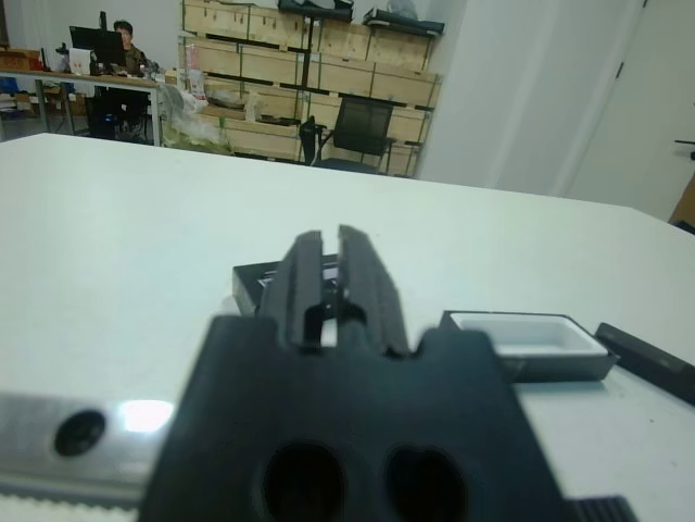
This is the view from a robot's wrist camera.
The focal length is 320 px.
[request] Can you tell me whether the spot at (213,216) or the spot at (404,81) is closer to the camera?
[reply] The spot at (213,216).
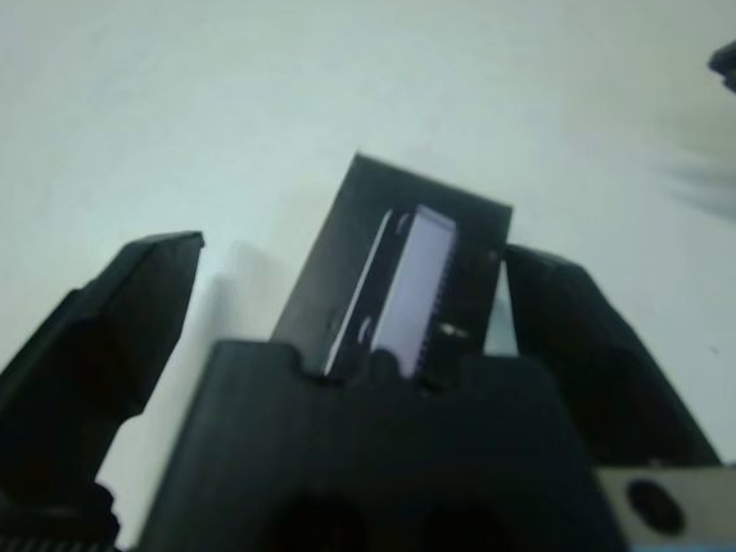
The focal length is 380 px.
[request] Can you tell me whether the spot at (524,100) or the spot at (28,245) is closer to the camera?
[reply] The spot at (28,245).
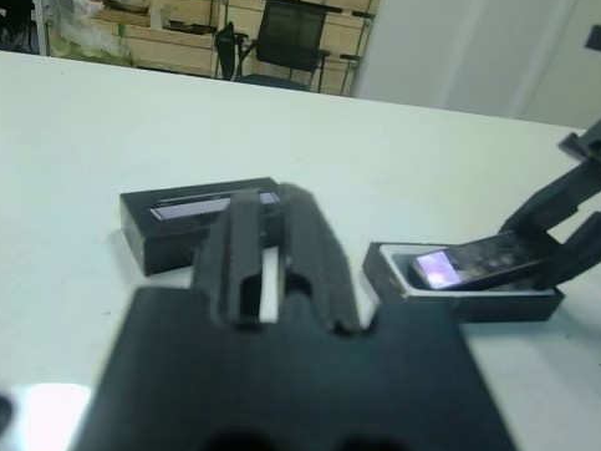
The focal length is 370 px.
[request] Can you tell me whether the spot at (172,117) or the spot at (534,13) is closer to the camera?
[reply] The spot at (172,117).
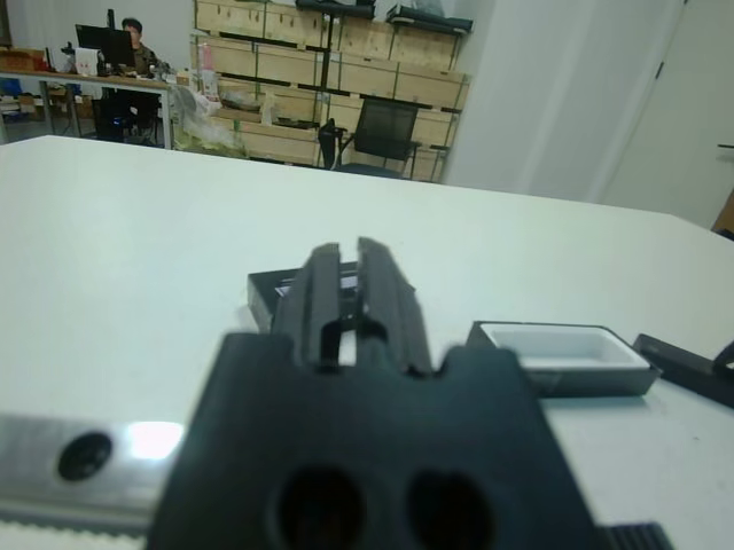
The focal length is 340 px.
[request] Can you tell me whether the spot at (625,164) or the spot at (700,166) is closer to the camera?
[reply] The spot at (700,166).
